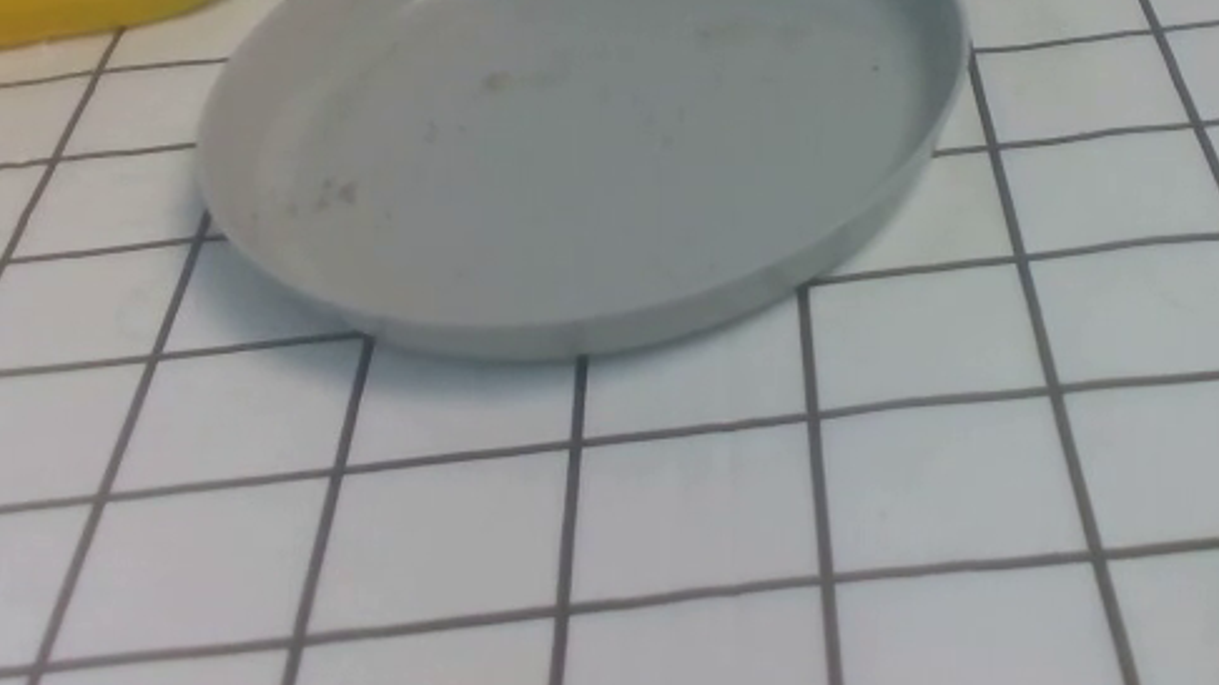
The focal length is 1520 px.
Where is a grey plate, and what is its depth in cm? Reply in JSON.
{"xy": [580, 116], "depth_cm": 39.2}
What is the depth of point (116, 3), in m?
0.44
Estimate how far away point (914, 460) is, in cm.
29.7
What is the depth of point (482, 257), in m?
0.35
